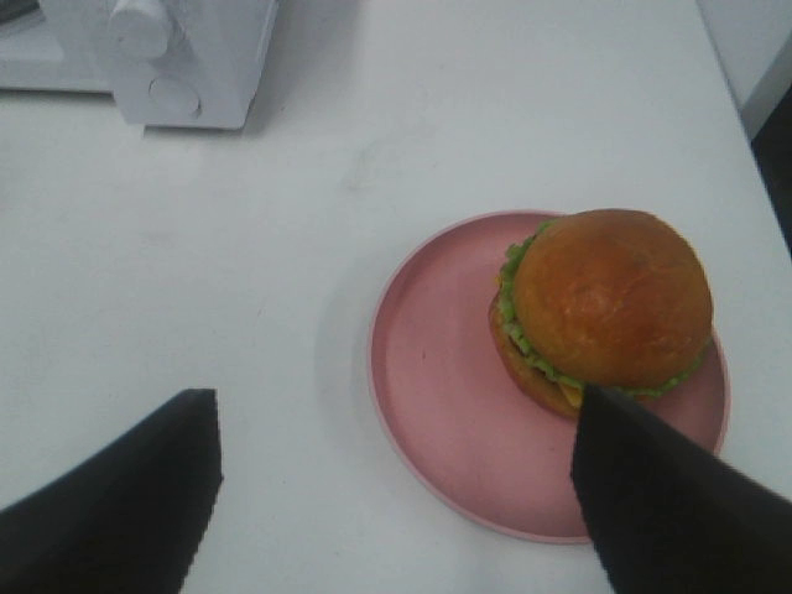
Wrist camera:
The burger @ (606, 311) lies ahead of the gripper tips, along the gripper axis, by 17.4 cm.
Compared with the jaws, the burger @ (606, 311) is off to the right.
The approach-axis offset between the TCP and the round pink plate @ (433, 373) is 23.6 cm.
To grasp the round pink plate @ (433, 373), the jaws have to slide right.
